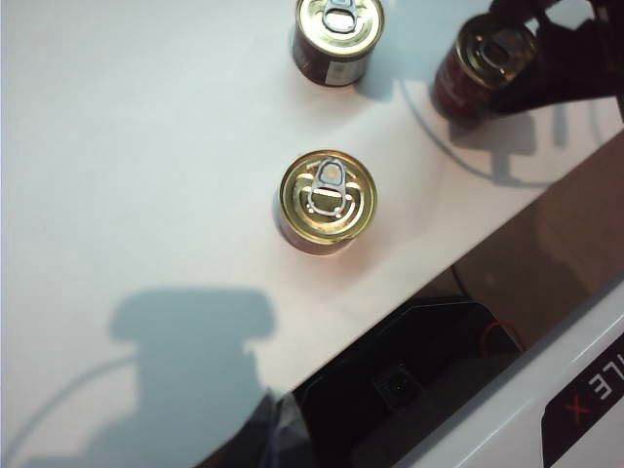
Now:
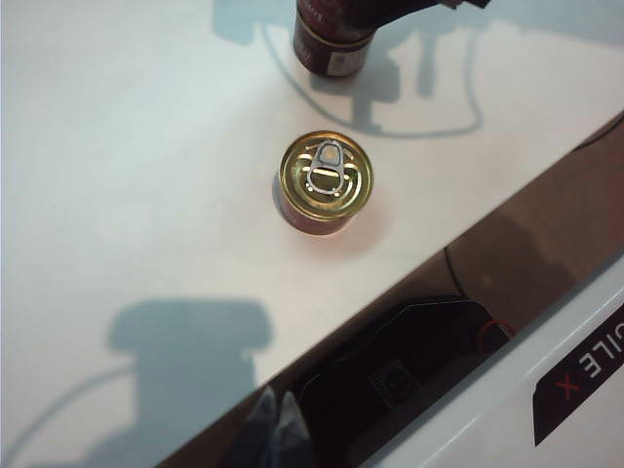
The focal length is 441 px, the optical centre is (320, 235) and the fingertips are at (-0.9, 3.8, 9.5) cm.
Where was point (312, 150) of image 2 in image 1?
[313, 170]
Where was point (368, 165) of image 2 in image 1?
[371, 184]
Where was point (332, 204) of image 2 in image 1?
[334, 225]
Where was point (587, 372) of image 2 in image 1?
[597, 394]
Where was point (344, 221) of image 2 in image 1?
[346, 243]
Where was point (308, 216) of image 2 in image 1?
[309, 239]
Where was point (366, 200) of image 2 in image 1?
[369, 221]
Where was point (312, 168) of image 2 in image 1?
[313, 188]
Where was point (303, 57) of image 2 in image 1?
[302, 64]
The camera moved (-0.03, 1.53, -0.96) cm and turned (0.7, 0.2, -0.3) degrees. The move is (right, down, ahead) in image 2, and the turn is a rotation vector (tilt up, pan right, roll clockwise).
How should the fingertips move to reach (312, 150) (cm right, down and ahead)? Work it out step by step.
Same point in image 1: (313, 170)
Lens distortion: small
With the camera's turn undone = (313, 170) rotated by (-0.7, -0.2, 0.3) degrees = (312, 175)
Parallax in y = 175 − 150 = 25 px
Pixels from centre = 175 − 235 = -60 px
Depth = (focal length × move down − pixels from centre × move ahead) / parallax = (441 × 1.53 − (-60) × (-0.96)) / 25 = (674.73 − 57.6) / 25 = 617.13 / 25 = 24.7 cm
Right of the camera = (x − centre x) × depth / focal length = (312 − 320) × 24.7 / 441 = -0.4 cm
Down from the camera = (y − centre y) × depth / focal length = (150 − 235) × 24.7 / 441 = -4.8 cm
From the fingertips = (right, down, depth) − fingertips = (-0.4, -4.8, 24.7) − (-0.9, 3.8, 9.5) = (0.5, -8.6, 15.2) cm
Between the fingers? no
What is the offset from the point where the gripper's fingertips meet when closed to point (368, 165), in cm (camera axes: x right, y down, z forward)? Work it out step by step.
Same point in image 1: (371, 184)
Lens distortion: small
With the camera's turn undone = (371, 184) rotated by (-0.7, -0.2, 0.3) degrees = (370, 190)
Parallax in y = 190 − 165 = 25 px
Pixels from centre = 190 − 235 = -45 px
Depth = (focal length × move down − pixels from centre × move ahead) / parallax = (441 × 1.53 − (-45) × (-0.96)) / 25 = (674.73 − 43.2) / 25 = 631.53 / 25 = 25.3 cm
Right of the camera = (x − centre x) × depth / focal length = (368 − 320) × 25.3 / 441 = 2.8 cm
Down from the camera = (y − centre y) × depth / focal length = (165 − 235) × 25.3 / 441 = -4.0 cm
From the fingertips = (right, down, depth) − fingertips = (2.8, -4.0, 25.3) − (-0.9, 3.8, 9.5) = (3.7, -7.8, 15.8) cm
Between the fingers? no
